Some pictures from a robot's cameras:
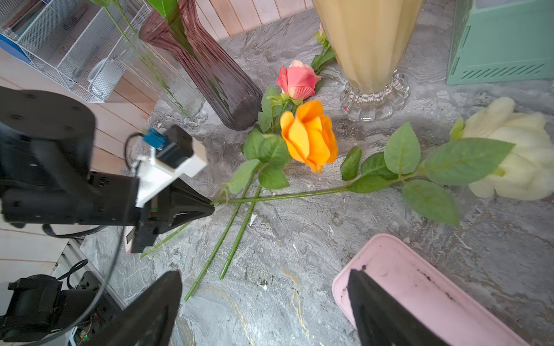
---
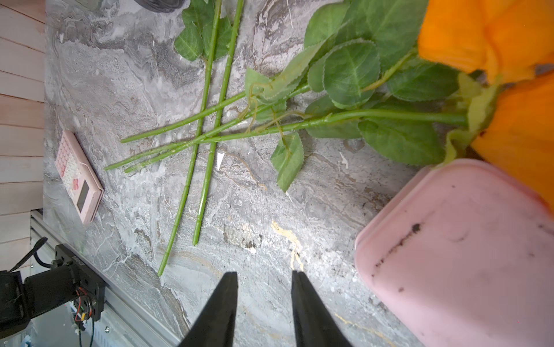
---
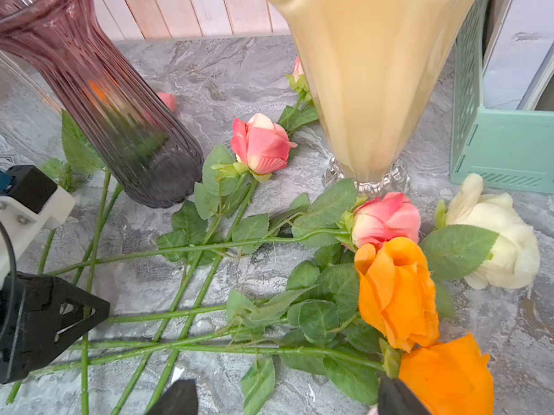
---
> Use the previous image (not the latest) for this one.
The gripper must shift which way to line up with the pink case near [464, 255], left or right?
right
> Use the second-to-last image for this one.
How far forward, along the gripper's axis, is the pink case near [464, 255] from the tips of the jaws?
about 1.0 cm
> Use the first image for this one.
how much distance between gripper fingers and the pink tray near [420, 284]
about 16.9 cm
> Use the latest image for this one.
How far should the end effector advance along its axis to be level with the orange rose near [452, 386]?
about 6.6 cm
